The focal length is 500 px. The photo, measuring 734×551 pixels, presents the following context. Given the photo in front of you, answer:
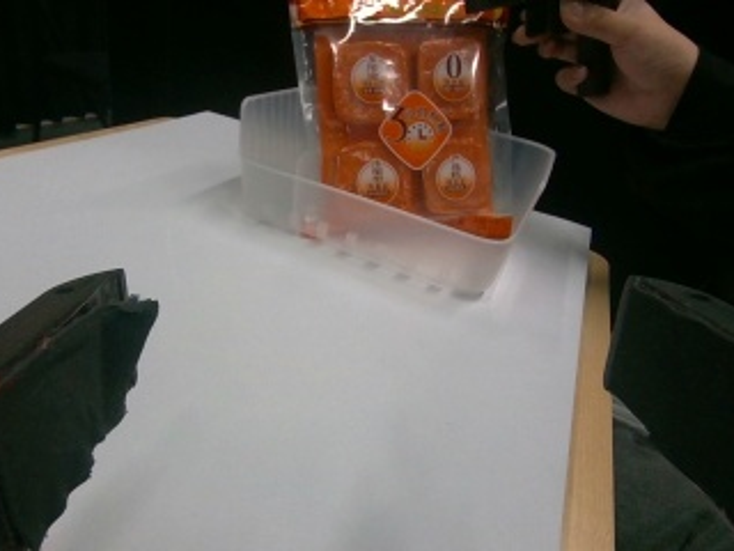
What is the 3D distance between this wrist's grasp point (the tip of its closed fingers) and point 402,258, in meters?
0.262

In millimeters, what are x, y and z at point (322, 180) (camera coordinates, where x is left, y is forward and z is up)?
(37, 404, 77)

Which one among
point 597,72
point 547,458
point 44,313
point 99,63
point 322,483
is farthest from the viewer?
point 99,63

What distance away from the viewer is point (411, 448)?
0.792ft

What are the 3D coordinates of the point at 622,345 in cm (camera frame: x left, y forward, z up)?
(-4.5, 9.3, -1.2)

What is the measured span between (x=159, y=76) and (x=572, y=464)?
1.525 m

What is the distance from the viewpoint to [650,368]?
0.087 m

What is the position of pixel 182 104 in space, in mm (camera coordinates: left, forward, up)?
(559, 1459, 517)

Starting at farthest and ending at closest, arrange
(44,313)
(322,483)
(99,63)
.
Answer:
(99,63), (322,483), (44,313)

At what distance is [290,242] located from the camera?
0.397 metres

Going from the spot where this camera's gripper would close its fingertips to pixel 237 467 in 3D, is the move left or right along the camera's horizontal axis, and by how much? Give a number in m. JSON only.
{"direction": "left", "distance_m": 0.056}

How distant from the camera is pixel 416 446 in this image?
0.244m

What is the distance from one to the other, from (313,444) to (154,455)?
70 millimetres

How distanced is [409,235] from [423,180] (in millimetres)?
59

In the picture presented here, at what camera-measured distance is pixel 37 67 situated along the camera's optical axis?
6.852 feet

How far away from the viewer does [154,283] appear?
31.2 cm

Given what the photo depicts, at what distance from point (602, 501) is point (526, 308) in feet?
0.504

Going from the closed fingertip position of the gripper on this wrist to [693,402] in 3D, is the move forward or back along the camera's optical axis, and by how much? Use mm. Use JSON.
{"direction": "back", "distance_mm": 32}

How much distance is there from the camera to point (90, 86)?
5.007ft

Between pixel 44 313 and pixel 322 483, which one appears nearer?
pixel 44 313

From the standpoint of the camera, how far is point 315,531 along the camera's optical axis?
0.195 m

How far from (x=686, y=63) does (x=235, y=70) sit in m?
1.240

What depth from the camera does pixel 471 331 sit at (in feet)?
1.115

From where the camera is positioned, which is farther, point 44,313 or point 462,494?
point 462,494

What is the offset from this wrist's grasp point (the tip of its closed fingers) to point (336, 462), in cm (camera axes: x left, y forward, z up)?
(1.4, 11.3, -8.3)

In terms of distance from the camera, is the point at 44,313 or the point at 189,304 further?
the point at 189,304

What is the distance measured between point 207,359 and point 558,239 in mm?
375
